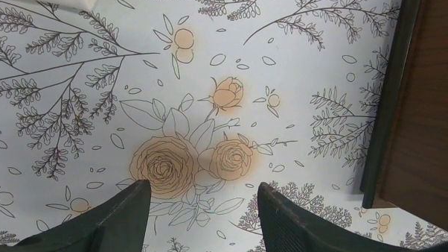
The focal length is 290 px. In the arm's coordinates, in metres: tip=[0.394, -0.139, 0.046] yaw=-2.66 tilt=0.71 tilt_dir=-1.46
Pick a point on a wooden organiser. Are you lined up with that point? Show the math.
Wooden organiser: at (405, 171)
Where the gripper would land if lowered vertically: (188, 174)
Error right in the picture ~ 0.131 m
Error up in the picture ~ 0.000 m
Picture right, in the arm's axes = (cos(yaw), sin(yaw)) = (cos(-2.66), sin(-2.66)) = (-0.886, -0.463)
Picture up, in the arm's axes = (-sin(yaw), cos(yaw)) = (0.463, -0.886)
Move = error right * picture right + error up * picture up = 0.131 * (-0.886, -0.463) + 0.000 * (0.463, -0.886) = (-0.116, -0.061) m
New position = tip + move = (0.394, -0.139) + (-0.116, -0.061) = (0.278, -0.200) m
Distance to move = sqrt((-0.116)**2 + (-0.061)**2) = 0.131 m
Lined up (within 0.02 m)? 0.131 >= 0.02, so no
